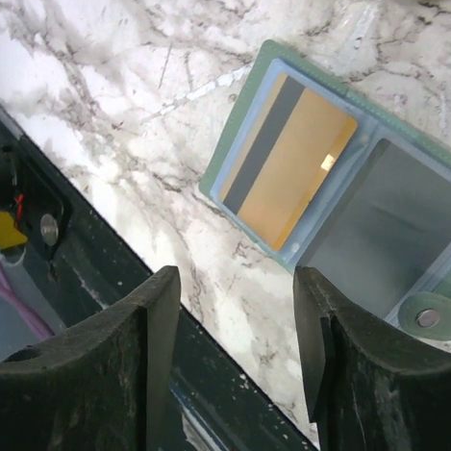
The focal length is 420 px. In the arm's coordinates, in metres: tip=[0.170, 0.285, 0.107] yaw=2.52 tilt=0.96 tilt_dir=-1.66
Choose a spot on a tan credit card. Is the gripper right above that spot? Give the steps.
Tan credit card: pixel (300, 134)
Going straight down, the gripper lands at: (339, 245)
Gap right in the image ≈ -0.021 m
Gap up in the image ≈ 0.059 m
Image right, in the arm's axes = (cos(yaw), sin(yaw)) = (cos(2.52), sin(2.52)) = (-0.813, 0.582)
Image up, in the arm's axes = (-sin(yaw), cos(yaw)) = (-0.582, -0.813)
Move = gap right × image right + gap up × image up = -0.021 × (-0.813, 0.582) + 0.059 × (-0.582, -0.813) = (-0.017, -0.060) m
New position = tip + move = (0.170, 0.285) + (-0.017, -0.060) = (0.153, 0.225) m
Length of the move = √((-0.017)² + (-0.060)²) = 0.062 m
Lined up (within 0.02 m)? 0.062 ≥ 0.02, so no
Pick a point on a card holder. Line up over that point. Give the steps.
Card holder: pixel (374, 210)
Going straight down, the gripper lands at: (339, 245)
Gap right in the image ≈ 0.019 m
Gap up in the image ≈ 0.020 m
Image right, in the arm's axes = (cos(yaw), sin(yaw)) = (cos(2.52), sin(2.52)) = (-0.813, 0.582)
Image up, in the arm's axes = (-sin(yaw), cos(yaw)) = (-0.582, -0.813)
Move = gap right × image right + gap up × image up = 0.019 × (-0.813, 0.582) + 0.020 × (-0.582, -0.813) = (-0.027, -0.005) m
New position = tip + move = (0.170, 0.285) + (-0.027, -0.005) = (0.143, 0.280) m
Length of the move = √((-0.027)² + (-0.005)²) = 0.027 m
Lined up to begin with (within 0.02 m)? 0.027 ≥ 0.02, so no
